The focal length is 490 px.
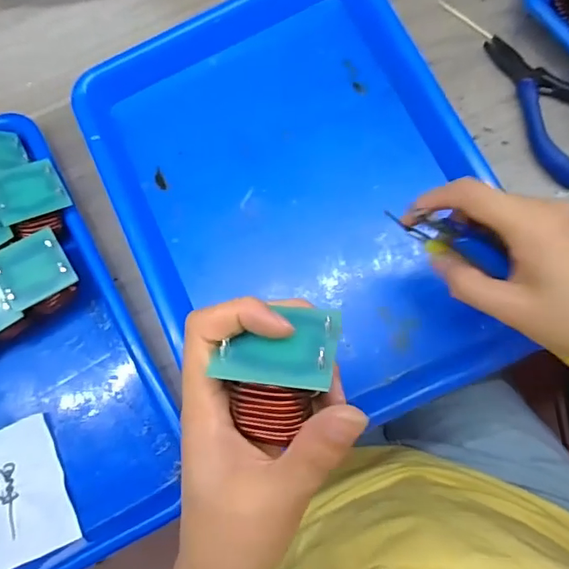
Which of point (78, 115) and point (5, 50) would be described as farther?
point (5, 50)

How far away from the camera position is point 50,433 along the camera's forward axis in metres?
0.36

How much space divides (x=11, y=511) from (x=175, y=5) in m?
0.44

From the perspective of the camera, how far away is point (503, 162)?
36.5 centimetres

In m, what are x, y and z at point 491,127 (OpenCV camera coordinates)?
(0.156, -0.119, 0.371)

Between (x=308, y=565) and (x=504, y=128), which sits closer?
(x=308, y=565)

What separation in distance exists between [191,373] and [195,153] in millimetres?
249

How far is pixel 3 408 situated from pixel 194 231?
0.20 m

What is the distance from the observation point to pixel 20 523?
34.9 centimetres

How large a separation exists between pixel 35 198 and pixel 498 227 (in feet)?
0.99

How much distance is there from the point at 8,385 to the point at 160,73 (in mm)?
274

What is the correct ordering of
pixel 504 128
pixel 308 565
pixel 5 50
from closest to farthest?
pixel 308 565, pixel 504 128, pixel 5 50

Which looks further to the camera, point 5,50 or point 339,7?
point 5,50

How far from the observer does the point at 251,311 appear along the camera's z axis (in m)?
0.19

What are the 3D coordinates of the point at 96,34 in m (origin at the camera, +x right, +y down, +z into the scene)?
(-0.170, -0.226, 0.438)

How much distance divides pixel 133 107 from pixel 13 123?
0.312 feet

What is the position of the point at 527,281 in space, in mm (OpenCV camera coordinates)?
(115, -1, 232)

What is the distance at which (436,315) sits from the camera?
13.31 inches

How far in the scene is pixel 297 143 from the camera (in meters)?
0.38

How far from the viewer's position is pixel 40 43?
43.3 centimetres

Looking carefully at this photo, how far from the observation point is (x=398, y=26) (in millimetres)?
361

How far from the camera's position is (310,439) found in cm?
17.0

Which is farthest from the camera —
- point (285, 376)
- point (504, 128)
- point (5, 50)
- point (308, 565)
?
point (5, 50)
